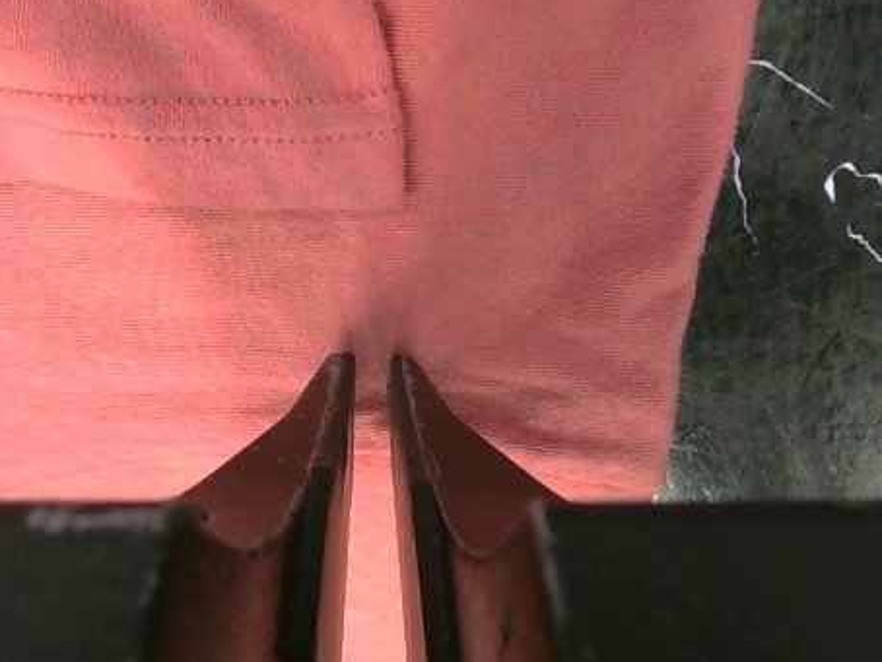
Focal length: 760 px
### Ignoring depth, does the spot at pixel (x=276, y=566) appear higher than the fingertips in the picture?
No.

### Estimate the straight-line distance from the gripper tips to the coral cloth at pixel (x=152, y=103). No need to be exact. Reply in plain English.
Around 6 cm, I'd say.

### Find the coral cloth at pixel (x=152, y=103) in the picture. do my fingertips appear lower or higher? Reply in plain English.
In the picture, the fingertips appear lower than the coral cloth at pixel (x=152, y=103).

